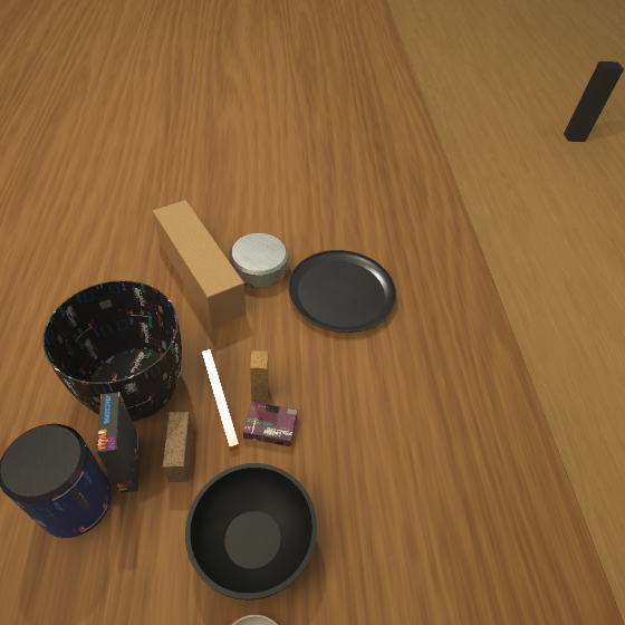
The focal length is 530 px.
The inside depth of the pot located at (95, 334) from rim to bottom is 4 inches.
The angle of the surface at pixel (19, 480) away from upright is 90 degrees.
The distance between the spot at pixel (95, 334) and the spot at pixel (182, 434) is 7 inches.
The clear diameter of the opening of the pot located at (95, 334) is 5 inches.
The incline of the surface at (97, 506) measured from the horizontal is 90 degrees.
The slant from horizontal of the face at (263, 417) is 0 degrees.
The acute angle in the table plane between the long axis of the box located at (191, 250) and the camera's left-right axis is 58 degrees.
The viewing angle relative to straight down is 39 degrees.
